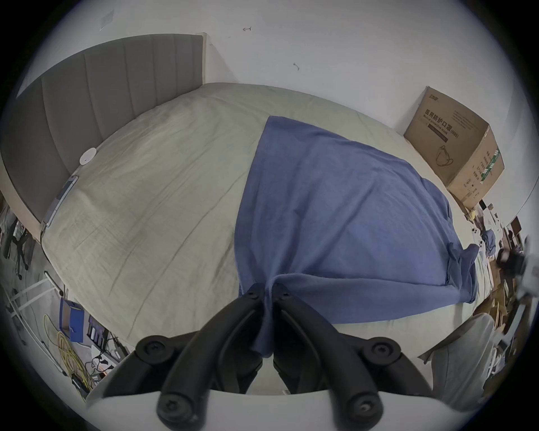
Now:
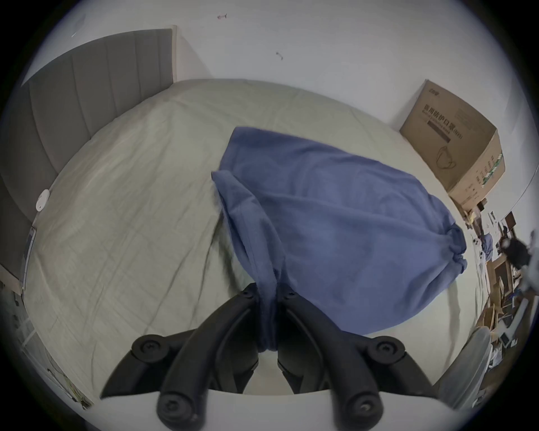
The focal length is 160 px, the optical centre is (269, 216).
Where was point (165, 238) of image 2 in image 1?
[226, 167]
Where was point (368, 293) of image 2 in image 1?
[365, 215]
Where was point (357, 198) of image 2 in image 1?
[354, 164]
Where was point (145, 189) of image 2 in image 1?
[207, 144]
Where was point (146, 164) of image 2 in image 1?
[204, 132]
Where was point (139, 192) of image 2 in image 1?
[202, 145]
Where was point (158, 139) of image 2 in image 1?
[209, 119]
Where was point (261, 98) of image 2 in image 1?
[283, 100]
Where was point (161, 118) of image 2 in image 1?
[206, 108]
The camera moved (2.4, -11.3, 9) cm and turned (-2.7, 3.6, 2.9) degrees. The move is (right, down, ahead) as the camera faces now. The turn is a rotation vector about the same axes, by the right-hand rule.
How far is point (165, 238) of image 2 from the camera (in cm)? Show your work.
In image 1: (226, 167)
Lens distortion: too large to triangulate
Estimated depth ≈ 15.0 cm
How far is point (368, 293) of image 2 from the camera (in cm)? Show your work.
In image 1: (365, 215)
Lens distortion: too large to triangulate
Estimated depth ≈ 15.3 cm
